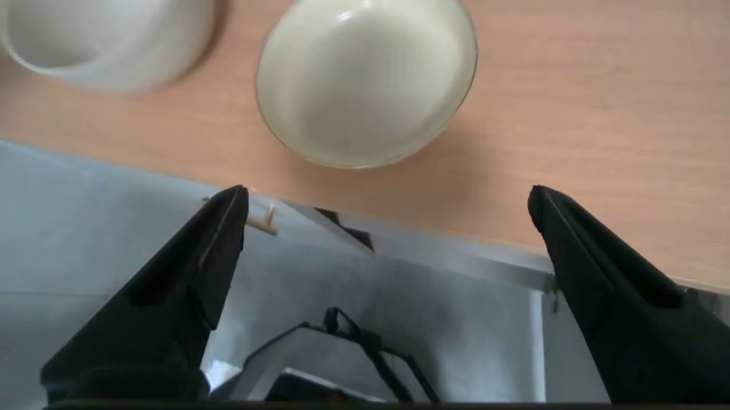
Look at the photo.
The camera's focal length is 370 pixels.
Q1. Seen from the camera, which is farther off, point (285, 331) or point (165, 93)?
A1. From the camera's viewpoint, the farther of point (285, 331) and point (165, 93) is point (285, 331).

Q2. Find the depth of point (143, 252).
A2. Point (143, 252) has a depth from the camera of 75.9 centimeters.

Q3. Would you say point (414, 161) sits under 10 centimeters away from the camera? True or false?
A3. False

